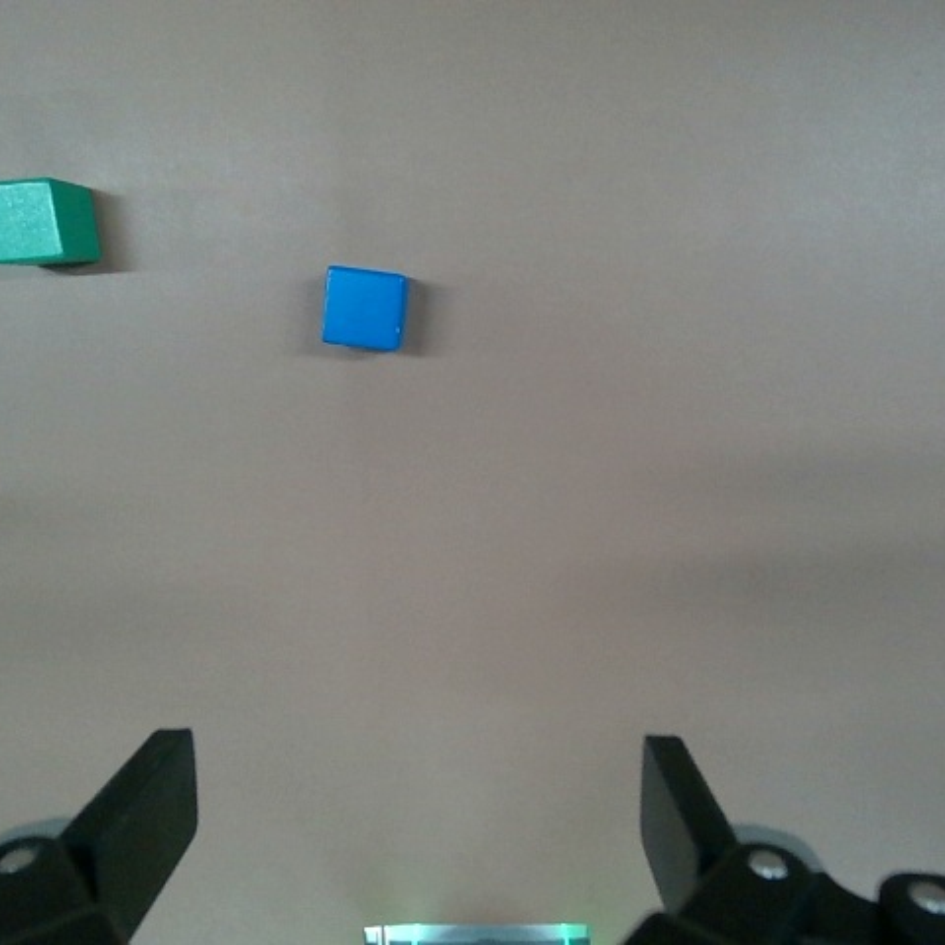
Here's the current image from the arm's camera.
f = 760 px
Prompt: quick one: does the green block at 36,217 move right or left to get to the blue block at 365,300?
Response: right

Prompt: Would the blue block at 365,300 be narrow enough to fit between fingers spread 9 centimetres apart?
Response: Yes.

